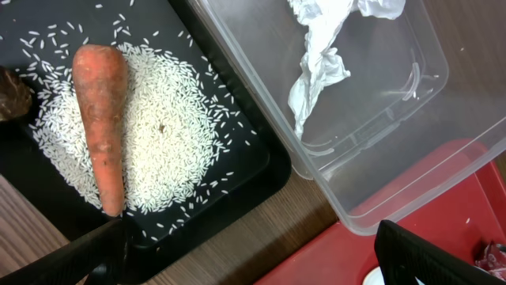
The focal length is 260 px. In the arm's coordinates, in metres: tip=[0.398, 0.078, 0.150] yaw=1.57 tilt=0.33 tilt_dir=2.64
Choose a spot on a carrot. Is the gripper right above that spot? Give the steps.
Carrot: at (99, 66)
Spot straight below the gripper: (226, 150)
Gap right in the picture ≈ -0.093 m
Gap up in the picture ≈ 0.072 m
Picture right, in the arm's axes = (cos(yaw), sin(yaw)) = (cos(1.57), sin(1.57)) = (0.001, 1.000)
Picture up, in the arm's axes = (-sin(yaw), cos(yaw)) = (-1.000, 0.001)
Move = gap right × picture right + gap up × picture up = -0.093 × (0.001, 1.000) + 0.072 × (-1.000, 0.001) = (-0.072, -0.093) m
Goal = tip + move = (0.398, 0.078) + (-0.072, -0.093) = (0.326, -0.015) m
Distance to move = √((-0.072)² + (-0.093)²) = 0.118 m
Lined up (within 0.02 m)? 0.118 ≥ 0.02, so no
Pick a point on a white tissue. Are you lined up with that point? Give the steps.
White tissue: at (322, 14)
Spot straight below the gripper: (226, 150)
Gap right in the picture ≈ 0.074 m
Gap up in the picture ≈ 0.116 m
Picture right, in the arm's axes = (cos(yaw), sin(yaw)) = (cos(1.57), sin(1.57)) = (0.001, 1.000)
Picture up, in the arm's axes = (-sin(yaw), cos(yaw)) = (-1.000, 0.001)
Move = gap right × picture right + gap up × picture up = 0.074 × (0.001, 1.000) + 0.116 × (-1.000, 0.001) = (-0.116, 0.074) m
Goal = tip + move = (0.398, 0.078) + (-0.116, 0.074) = (0.282, 0.152) m
Distance to move = √((-0.116)² + 0.074²) = 0.138 m
Lined up (within 0.02 m)? 0.138 ≥ 0.02, so no
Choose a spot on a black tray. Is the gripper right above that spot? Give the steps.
Black tray: at (262, 162)
Spot straight below the gripper: (226, 150)
Gap right in the picture ≈ 0.036 m
Gap up in the picture ≈ -0.013 m
Picture right, in the arm's axes = (cos(yaw), sin(yaw)) = (cos(1.57), sin(1.57)) = (0.001, 1.000)
Picture up, in the arm's axes = (-sin(yaw), cos(yaw)) = (-1.000, 0.001)
Move = gap right × picture right + gap up × picture up = 0.036 × (0.001, 1.000) + (-0.013) × (-1.000, 0.001) = (0.013, 0.036) m
Goal = tip + move = (0.398, 0.078) + (0.013, 0.036) = (0.411, 0.114) m
Distance to move = √(0.013² + 0.036²) = 0.038 m
Lined up (within 0.02 m)? 0.038 ≥ 0.02, so no
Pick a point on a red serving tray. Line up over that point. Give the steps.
Red serving tray: at (334, 260)
Spot straight below the gripper: (226, 150)
Gap right in the picture ≈ 0.123 m
Gap up in the picture ≈ -0.133 m
Picture right, in the arm's axes = (cos(yaw), sin(yaw)) = (cos(1.57), sin(1.57)) = (0.001, 1.000)
Picture up, in the arm's axes = (-sin(yaw), cos(yaw)) = (-1.000, 0.001)
Move = gap right × picture right + gap up × picture up = 0.123 × (0.001, 1.000) + (-0.133) × (-1.000, 0.001) = (0.133, 0.123) m
Goal = tip + move = (0.398, 0.078) + (0.133, 0.123) = (0.531, 0.201) m
Distance to move = √(0.133² + 0.123²) = 0.181 m
Lined up before moving (within 0.02 m)? 0.181 ≥ 0.02, so no
